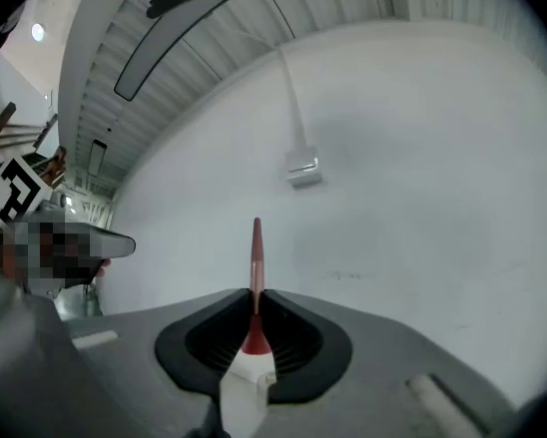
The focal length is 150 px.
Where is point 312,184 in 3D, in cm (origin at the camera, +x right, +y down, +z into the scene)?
(9.8, -8.6, 36.3)

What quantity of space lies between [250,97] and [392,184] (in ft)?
2.406

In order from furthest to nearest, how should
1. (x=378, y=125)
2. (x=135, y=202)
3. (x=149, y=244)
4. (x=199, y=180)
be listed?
(x=135, y=202) → (x=149, y=244) → (x=199, y=180) → (x=378, y=125)

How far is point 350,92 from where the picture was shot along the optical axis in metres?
0.376

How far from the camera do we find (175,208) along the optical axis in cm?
64.3

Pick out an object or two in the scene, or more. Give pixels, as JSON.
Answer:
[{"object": "red makeup stick", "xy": [256, 253]}]

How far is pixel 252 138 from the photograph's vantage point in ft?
1.692

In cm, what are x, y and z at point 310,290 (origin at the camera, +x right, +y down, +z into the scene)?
(8.2, 15.2, 30.1)

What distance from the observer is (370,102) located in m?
0.338

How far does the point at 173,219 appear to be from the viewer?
0.620m

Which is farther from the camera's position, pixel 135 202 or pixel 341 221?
pixel 135 202

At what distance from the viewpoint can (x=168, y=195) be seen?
72.0cm

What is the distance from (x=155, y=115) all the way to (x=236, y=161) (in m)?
1.628

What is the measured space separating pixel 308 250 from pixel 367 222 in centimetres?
13.7

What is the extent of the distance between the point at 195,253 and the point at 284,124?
55.5 cm

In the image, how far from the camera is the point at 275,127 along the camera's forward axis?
1.559 ft

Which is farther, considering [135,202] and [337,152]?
[135,202]

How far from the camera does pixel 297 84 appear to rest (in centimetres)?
49.2
